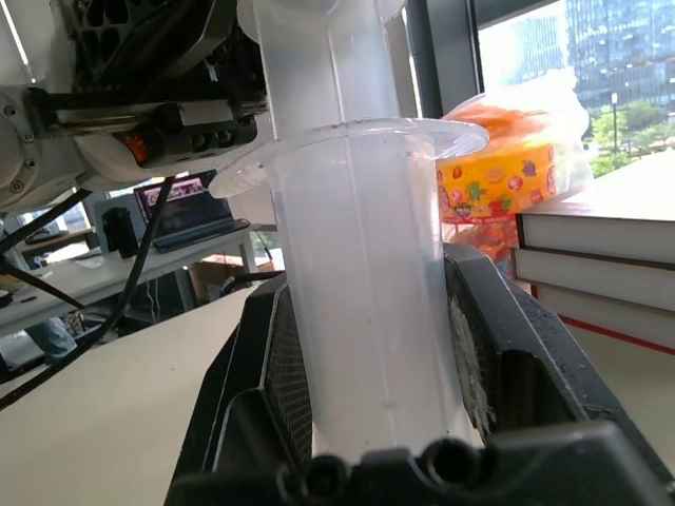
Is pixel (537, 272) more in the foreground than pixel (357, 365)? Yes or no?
No

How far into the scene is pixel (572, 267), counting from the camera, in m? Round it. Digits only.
0.35

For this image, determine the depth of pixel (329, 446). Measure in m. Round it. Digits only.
0.08

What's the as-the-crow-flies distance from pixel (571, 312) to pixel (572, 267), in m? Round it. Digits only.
0.04

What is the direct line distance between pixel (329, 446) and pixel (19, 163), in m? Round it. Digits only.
0.18

